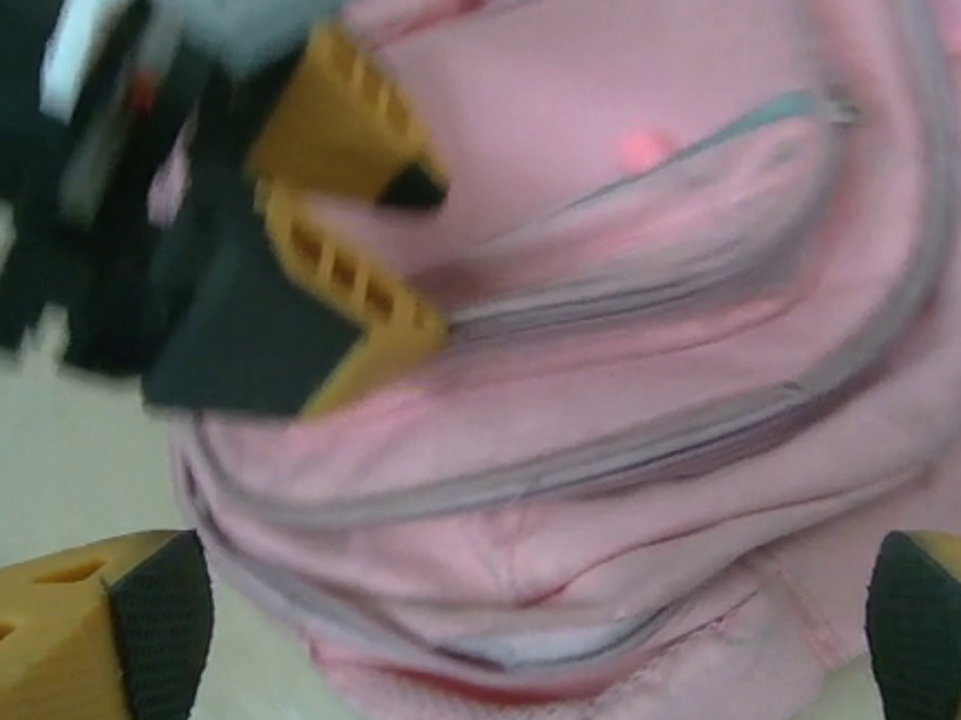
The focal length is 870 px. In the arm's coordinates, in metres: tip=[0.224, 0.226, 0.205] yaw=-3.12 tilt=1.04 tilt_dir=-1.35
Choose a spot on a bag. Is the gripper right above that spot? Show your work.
Bag: pixel (714, 308)
Spot straight below the gripper: (732, 686)
Error right in the image ≈ 0.008 m, after correcting for the viewing angle (in raw pixels, the point is left of the landing spot)
Error up in the image ≈ 0.090 m
Image right, in the arm's axes = (cos(yaw), sin(yaw)) = (cos(-3.12), sin(-3.12)) = (-1.000, -0.022)
Image up, in the arm's axes = (-sin(yaw), cos(yaw)) = (0.022, -1.000)
Move = error right × image right + error up × image up = 0.008 × (-1.000, -0.022) + 0.090 × (0.022, -1.000) = (-0.006, -0.090) m
Target = tip + move = (0.224, 0.226) + (-0.006, -0.090) = (0.218, 0.136) m
Distance to move = √((-0.006)² + (-0.090)²) = 0.090 m
Lined up (within 0.02 m)? 0.090 ≥ 0.02, so no
